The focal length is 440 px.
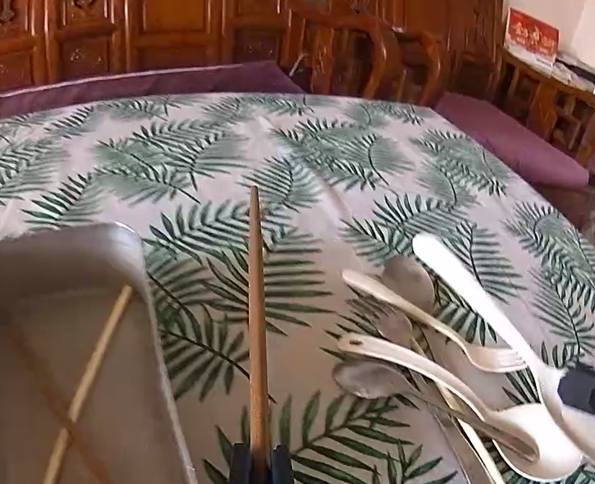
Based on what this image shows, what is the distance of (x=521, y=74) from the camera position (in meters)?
1.378

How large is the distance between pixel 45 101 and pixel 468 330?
1.009 metres

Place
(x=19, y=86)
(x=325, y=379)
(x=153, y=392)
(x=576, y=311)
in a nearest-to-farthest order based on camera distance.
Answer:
(x=153, y=392)
(x=325, y=379)
(x=576, y=311)
(x=19, y=86)

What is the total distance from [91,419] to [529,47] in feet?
6.184

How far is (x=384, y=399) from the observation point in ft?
0.816

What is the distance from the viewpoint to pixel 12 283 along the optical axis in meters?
0.245

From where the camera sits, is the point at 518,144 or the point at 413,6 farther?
the point at 413,6

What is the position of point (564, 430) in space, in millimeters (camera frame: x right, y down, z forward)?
(128, 79, 167)

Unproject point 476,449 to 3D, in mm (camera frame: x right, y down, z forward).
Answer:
(107, 114, 222)

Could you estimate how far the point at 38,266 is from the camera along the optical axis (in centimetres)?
24.9

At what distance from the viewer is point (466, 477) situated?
21.0 centimetres

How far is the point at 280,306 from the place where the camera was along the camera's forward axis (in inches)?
11.68

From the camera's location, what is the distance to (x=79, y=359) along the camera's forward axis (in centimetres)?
23.2

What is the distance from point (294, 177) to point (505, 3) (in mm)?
1552

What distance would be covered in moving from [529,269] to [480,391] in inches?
7.50

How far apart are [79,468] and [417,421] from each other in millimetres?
192

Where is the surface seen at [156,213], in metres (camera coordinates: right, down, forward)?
(-0.118, -0.027, 0.365)

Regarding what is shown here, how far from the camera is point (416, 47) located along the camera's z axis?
87.8cm

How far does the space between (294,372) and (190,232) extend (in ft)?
0.505

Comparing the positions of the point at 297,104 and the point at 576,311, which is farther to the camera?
the point at 297,104

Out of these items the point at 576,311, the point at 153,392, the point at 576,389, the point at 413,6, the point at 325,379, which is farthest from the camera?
the point at 413,6

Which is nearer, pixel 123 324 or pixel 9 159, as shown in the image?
pixel 123 324

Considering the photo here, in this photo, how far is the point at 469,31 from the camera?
4.605 ft
